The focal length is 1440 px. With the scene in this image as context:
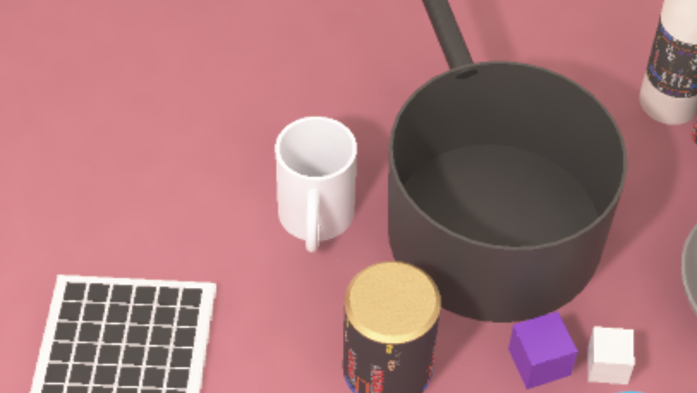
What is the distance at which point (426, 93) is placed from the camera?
124.0cm

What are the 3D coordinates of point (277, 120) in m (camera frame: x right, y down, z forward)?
(-0.066, -0.071, 1.354)

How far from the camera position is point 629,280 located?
1.25m

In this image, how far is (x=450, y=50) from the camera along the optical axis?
1.25 meters

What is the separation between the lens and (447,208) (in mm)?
1292

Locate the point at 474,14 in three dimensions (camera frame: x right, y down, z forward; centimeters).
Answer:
(12.7, -18.3, 143.9)

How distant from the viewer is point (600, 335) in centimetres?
118.1

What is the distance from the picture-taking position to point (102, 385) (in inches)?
46.26

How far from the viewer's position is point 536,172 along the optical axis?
1.32 metres

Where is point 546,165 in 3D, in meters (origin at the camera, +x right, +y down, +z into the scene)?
(0.183, -0.028, 1.322)

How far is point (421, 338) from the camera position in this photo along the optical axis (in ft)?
3.61

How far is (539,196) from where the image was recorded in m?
1.30
